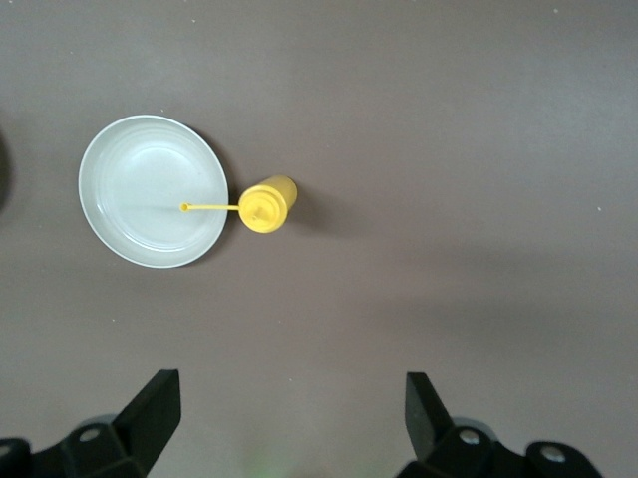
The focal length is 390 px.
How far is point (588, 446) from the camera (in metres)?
0.579

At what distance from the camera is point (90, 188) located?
0.504 m

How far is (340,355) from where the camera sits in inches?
22.22

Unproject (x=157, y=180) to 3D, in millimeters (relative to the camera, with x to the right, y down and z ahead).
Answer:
(-219, -80, 512)

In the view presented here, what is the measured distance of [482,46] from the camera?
459mm

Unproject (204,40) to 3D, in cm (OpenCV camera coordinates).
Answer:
(-14.4, -24.8, 47.3)

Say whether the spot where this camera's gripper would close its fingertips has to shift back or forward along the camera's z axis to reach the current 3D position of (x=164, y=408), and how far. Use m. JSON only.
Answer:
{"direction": "back", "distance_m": 0.028}

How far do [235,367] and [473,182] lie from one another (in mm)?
428

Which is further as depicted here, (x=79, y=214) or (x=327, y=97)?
(x=79, y=214)

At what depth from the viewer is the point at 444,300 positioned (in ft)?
1.757

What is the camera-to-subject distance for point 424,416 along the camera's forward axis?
11.9 cm

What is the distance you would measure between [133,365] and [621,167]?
734 millimetres

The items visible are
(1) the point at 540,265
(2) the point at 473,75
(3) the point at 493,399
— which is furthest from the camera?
(3) the point at 493,399

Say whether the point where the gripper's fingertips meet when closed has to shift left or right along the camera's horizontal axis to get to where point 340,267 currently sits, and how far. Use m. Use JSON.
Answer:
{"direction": "right", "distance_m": 0.037}

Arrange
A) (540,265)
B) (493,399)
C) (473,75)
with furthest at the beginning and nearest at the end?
(493,399) > (540,265) > (473,75)

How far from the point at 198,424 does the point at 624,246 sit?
66.8 centimetres

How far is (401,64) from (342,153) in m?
0.128

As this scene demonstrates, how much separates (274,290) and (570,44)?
0.482 m

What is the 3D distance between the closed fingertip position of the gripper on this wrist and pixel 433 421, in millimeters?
67

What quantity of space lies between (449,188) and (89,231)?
1.632 feet

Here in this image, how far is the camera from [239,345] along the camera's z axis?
56.9cm

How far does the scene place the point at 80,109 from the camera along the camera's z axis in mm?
500

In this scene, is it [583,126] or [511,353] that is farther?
[511,353]

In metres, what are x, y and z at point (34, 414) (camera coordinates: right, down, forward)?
(-0.463, 0.281, 0.617)

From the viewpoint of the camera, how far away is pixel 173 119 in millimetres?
497

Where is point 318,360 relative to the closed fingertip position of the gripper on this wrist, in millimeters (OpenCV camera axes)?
(7, 118, 405)
